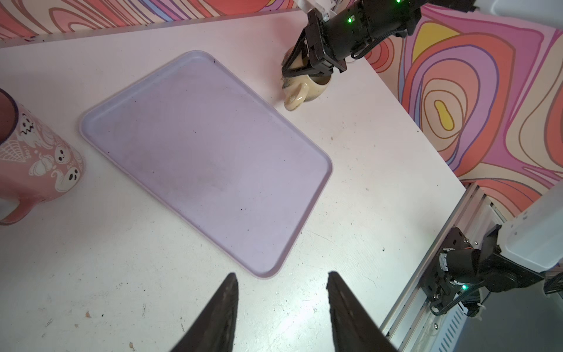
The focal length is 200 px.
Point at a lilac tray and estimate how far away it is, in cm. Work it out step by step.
Position in the image: (188, 131)
Opposite edges: (133, 85), (302, 226)
Size in pixels = √((302 - 133)² + (226 - 85)²) = 220 px
Actual size ≈ 38.3 cm
Distance = focal length · actual size / size in pixels = 200 · 38.3 / 220 = 34.8 cm
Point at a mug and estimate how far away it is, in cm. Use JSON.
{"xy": [303, 87], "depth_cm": 36.5}
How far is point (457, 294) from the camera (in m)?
0.410
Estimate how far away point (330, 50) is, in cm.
30.0
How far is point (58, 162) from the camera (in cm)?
23.8
